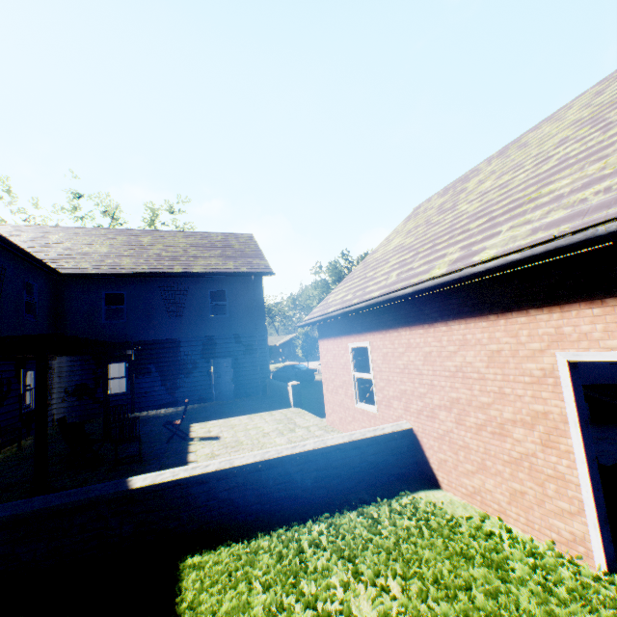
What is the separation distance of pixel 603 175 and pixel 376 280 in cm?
435

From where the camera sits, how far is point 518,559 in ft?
10.9

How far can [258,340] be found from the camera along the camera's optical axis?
17.6m

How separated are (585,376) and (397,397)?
33.8 feet

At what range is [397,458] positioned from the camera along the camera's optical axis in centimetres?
558

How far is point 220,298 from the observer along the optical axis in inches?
1054

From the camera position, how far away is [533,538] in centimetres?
373

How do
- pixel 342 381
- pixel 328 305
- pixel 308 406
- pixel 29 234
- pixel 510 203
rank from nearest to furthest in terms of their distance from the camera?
pixel 510 203
pixel 342 381
pixel 328 305
pixel 308 406
pixel 29 234

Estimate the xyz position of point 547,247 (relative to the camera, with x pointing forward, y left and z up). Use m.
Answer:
(3.03, -2.35, 0.60)

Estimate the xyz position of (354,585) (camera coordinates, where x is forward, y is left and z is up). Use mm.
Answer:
(3115, -462, -2799)

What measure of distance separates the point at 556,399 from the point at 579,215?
1969 mm

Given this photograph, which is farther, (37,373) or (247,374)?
(247,374)

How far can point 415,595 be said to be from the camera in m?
3.00

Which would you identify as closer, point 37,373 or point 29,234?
point 37,373

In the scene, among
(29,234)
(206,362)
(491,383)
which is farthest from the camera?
(29,234)

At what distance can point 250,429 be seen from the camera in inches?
385

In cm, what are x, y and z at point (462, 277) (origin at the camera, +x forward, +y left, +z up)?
(402, -200, 41)

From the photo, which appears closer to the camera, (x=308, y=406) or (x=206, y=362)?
(x=308, y=406)

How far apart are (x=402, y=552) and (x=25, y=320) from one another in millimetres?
14805

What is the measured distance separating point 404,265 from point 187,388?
44.5 feet

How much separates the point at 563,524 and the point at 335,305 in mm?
6001

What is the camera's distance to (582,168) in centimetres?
394

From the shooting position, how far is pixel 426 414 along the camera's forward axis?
5.38m
